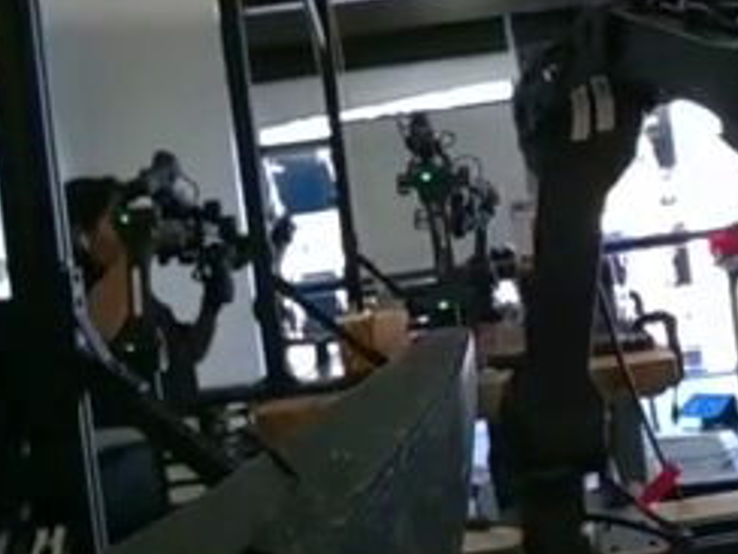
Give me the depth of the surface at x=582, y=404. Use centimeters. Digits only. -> 72.3
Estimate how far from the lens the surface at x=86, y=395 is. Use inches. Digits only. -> 32.7
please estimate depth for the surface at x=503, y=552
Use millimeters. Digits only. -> 824
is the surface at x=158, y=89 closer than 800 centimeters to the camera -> yes
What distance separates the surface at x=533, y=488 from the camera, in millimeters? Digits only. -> 769
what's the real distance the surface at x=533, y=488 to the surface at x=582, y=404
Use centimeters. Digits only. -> 8.9
